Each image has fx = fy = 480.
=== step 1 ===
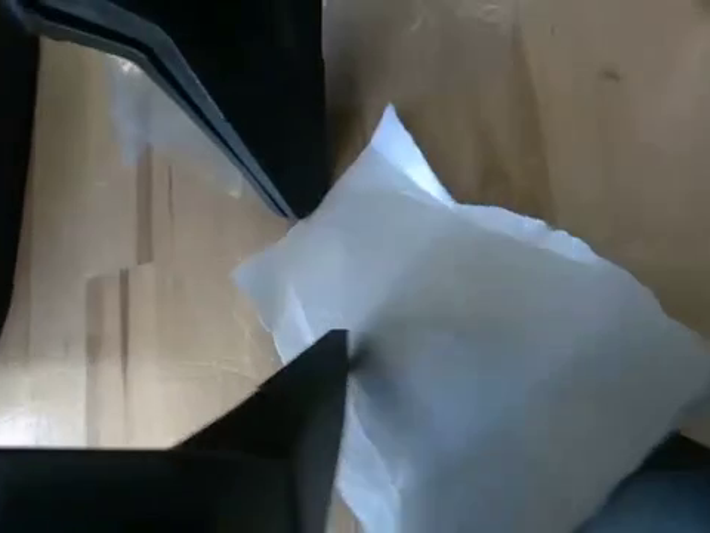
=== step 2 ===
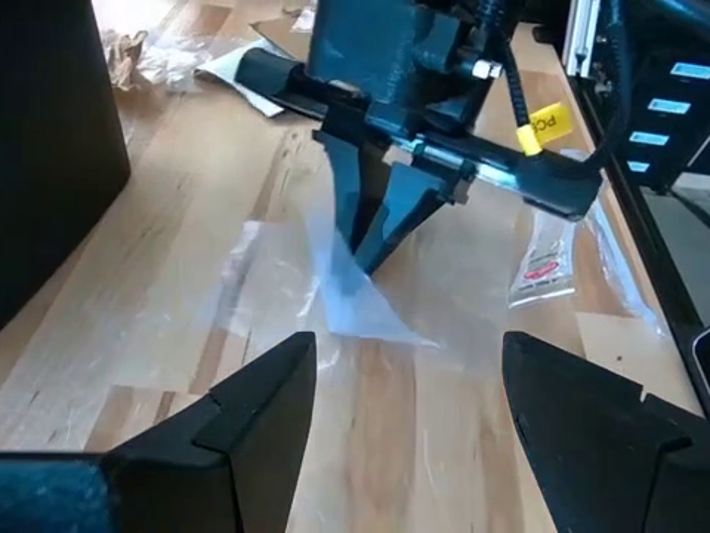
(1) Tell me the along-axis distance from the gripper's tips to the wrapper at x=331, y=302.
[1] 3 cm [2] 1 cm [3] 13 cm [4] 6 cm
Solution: 3
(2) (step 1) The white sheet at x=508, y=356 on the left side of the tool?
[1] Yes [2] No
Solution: 2
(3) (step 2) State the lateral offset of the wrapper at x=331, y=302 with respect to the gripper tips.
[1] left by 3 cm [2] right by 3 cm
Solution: 1
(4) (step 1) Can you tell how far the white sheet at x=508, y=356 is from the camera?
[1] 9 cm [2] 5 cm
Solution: 1
